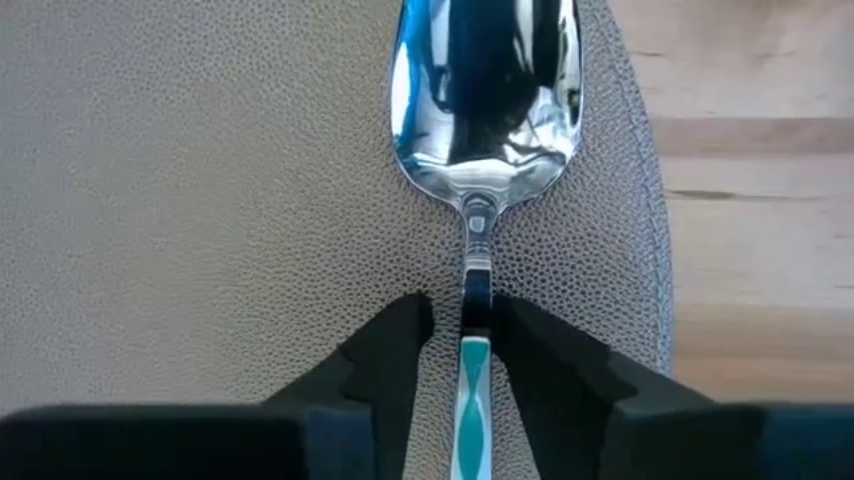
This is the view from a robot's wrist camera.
Turn the image a quarter turn anticlockwise: which of the spoon at (483,94) or the teal-striped handle at (474,387) is then nearer the right-hand edge?
1: the spoon 2: the teal-striped handle
-> 2
If you crop this photo a little at a time from the top edge, which of the teal-striped handle at (474,387) or the spoon at (483,94) gets cut off first?
1: the spoon 2: the teal-striped handle
-> 1
